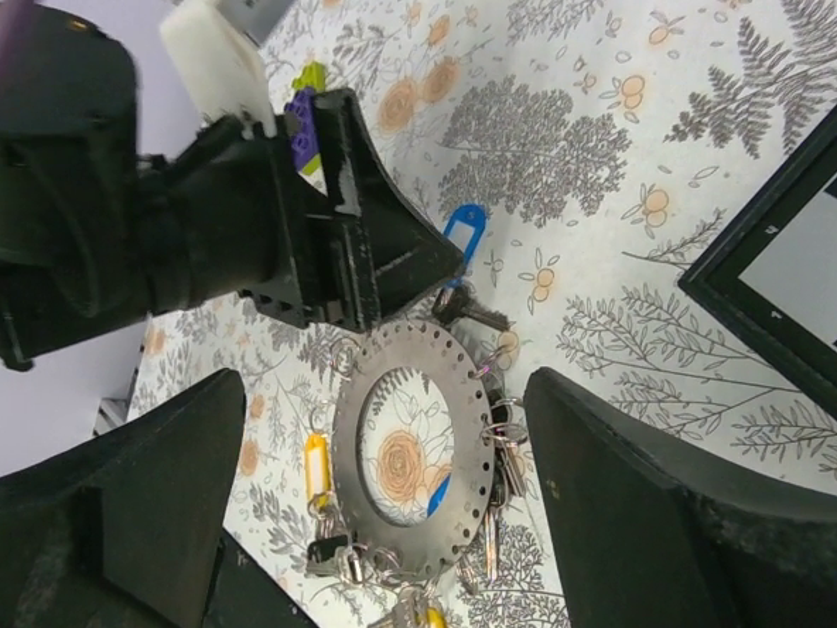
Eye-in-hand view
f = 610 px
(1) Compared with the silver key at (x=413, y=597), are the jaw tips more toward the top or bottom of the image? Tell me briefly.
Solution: The jaw tips are closer to the top edge than the silver key at (x=413, y=597).
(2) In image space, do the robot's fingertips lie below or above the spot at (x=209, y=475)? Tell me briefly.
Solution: The robot's fingertips appear above the spot at (x=209, y=475) in the camera image.
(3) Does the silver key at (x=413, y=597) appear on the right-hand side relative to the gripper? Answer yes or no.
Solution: yes
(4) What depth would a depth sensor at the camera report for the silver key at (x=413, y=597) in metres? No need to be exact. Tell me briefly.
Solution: 0.32 metres, roughly.
